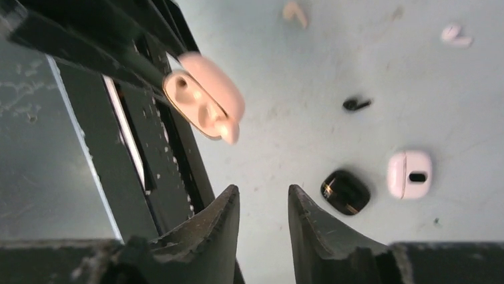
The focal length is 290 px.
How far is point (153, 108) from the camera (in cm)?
37.1
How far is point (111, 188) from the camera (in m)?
0.40
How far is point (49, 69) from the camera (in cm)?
38.7
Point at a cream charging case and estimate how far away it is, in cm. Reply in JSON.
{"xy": [410, 166], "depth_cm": 30.6}
